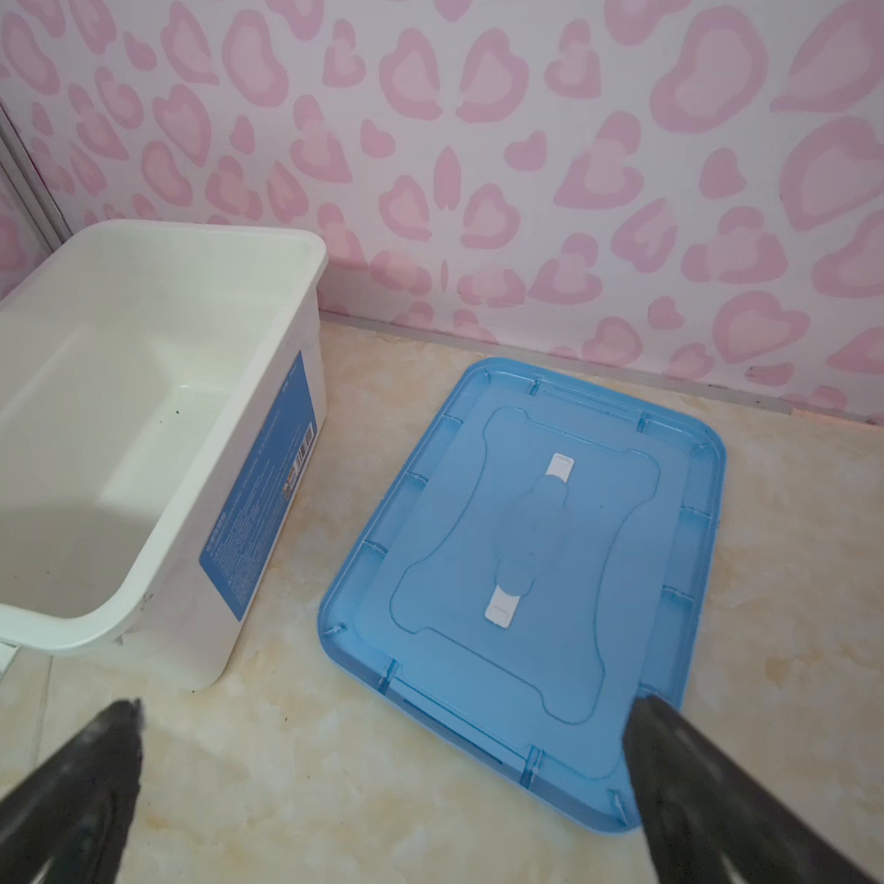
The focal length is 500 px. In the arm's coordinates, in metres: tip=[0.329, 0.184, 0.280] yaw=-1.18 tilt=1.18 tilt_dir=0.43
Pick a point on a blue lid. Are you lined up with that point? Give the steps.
Blue lid: pixel (442, 550)
Spot straight below the gripper: (420, 846)
Gap right in the picture ≈ 0.029 m
Gap up in the picture ≈ 0.181 m
Picture right, in the arm's axes = (cos(yaw), sin(yaw)) = (cos(-1.18), sin(-1.18)) = (0.381, -0.925)
Picture up, in the arm's axes = (-sin(yaw), cos(yaw)) = (0.925, 0.381)
Move = gap right × picture right + gap up × picture up = 0.029 × (0.381, -0.925) + 0.181 × (0.925, 0.381) = (0.178, 0.042) m
Target = tip + move = (0.329, 0.184) + (0.178, 0.042) = (0.507, 0.226) m
Length of the move = √(0.178² + 0.042²) = 0.183 m
Lined up (within 0.02 m)? 0.183 ≥ 0.02, so no
